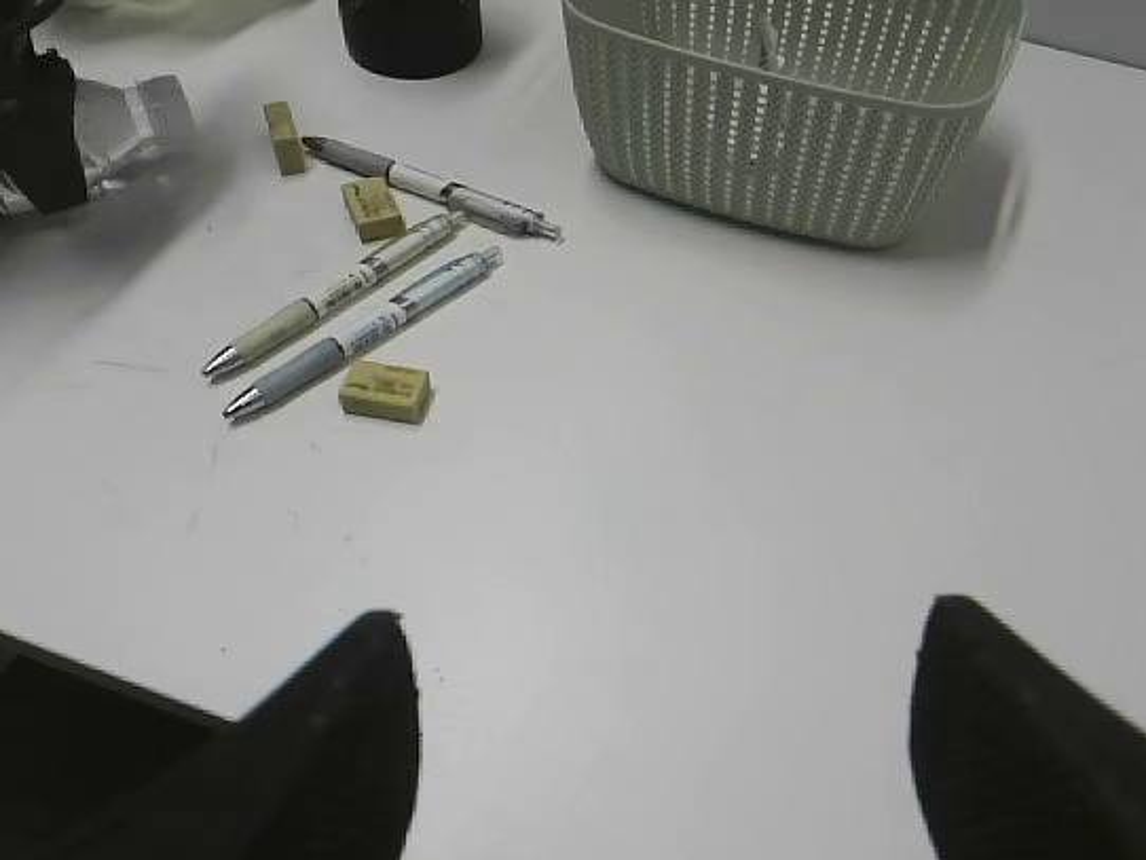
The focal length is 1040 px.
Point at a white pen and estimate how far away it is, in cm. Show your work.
Position in the image: (514, 220)
Opposite edges: (302, 140), (562, 237)
Apparent size = sqrt((562 - 302)^2 + (237 - 140)^2) = 278 px
Physical size: about 14.5 cm
Depth = focal length * physical size / apparent size = 1040 * 14.5 / 278 = 54.2 cm
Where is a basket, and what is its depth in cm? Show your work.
Position in the image: (810, 117)
Opposite edges: (584, 123), (980, 123)
Apparent size = 980 - 584 = 396 px
Physical size: about 18.6 cm
Depth = focal length * physical size / apparent size = 1040 * 18.6 / 396 = 48.8 cm
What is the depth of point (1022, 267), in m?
0.515
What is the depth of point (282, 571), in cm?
38.3
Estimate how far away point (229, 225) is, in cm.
49.7
